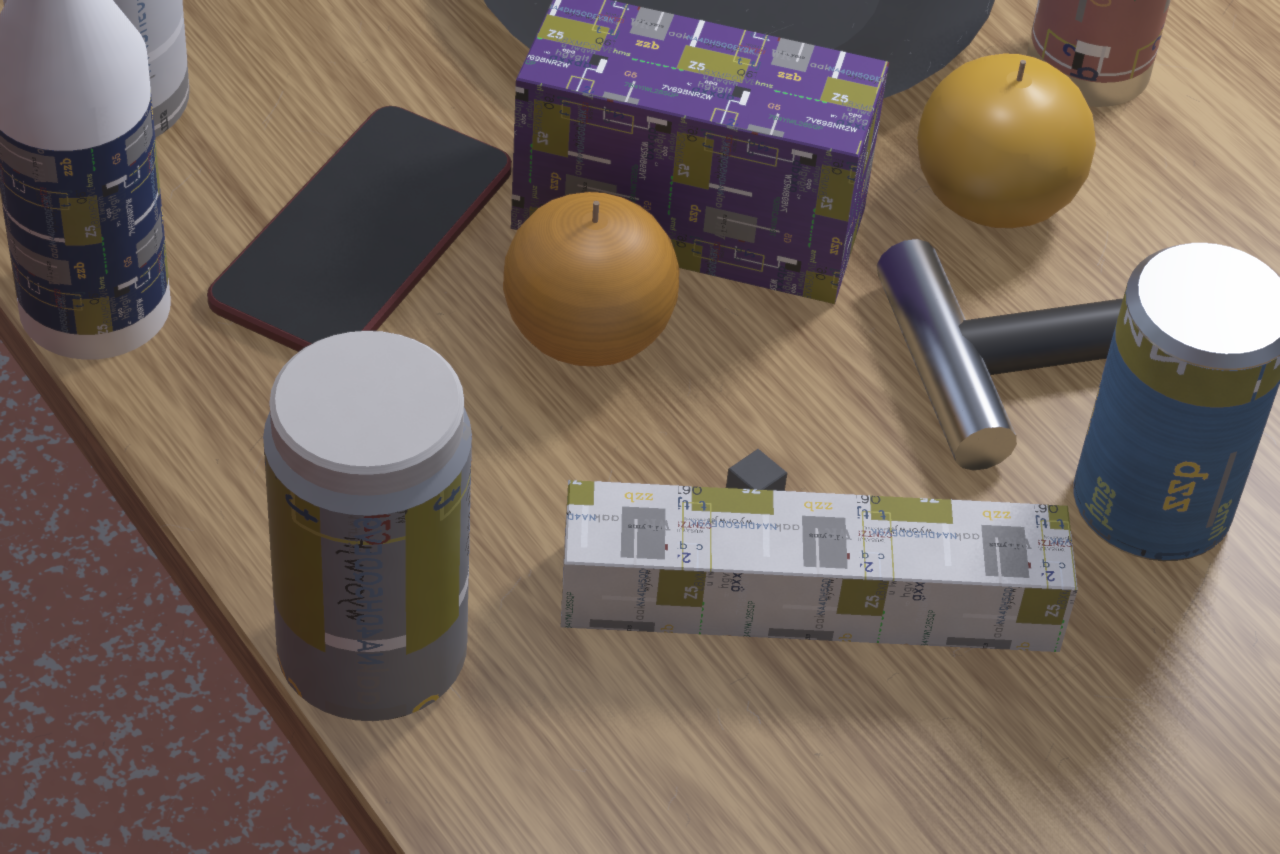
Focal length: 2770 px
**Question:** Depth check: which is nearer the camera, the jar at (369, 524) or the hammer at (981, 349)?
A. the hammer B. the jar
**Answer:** B. the jar

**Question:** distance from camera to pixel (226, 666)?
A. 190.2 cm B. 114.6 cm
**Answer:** A. 190.2 cm

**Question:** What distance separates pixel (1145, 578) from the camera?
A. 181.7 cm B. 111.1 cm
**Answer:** B. 111.1 cm

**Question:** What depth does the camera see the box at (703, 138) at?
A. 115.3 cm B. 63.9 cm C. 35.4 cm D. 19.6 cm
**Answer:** A. 115.3 cm

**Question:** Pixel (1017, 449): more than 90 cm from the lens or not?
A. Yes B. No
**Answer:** A. Yes

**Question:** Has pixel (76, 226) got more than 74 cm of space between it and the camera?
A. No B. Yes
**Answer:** B. Yes

